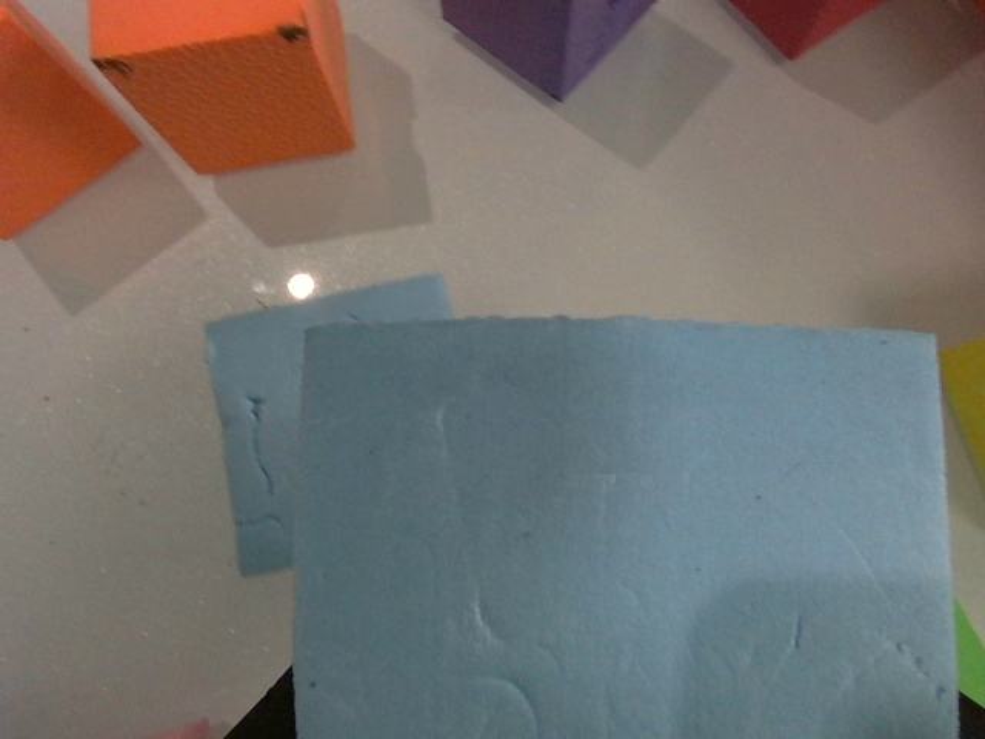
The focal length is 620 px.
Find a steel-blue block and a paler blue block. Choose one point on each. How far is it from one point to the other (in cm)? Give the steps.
Steel-blue block: pixel (254, 417), depth ≈ 14.3 cm
Paler blue block: pixel (616, 525), depth ≈ 5.6 cm
Difference in the image plane ≈ 6.7 cm
Depth difference = 14.3 - 5.6 = 8.7 cm
Distance = sqrt(difference in the image plane^2 + depth difference^2) = sqrt(6.7^2 + 8.7^2) = 11.0 cm
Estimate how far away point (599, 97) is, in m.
0.228
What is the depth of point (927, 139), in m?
0.222
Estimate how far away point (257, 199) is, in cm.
22.2
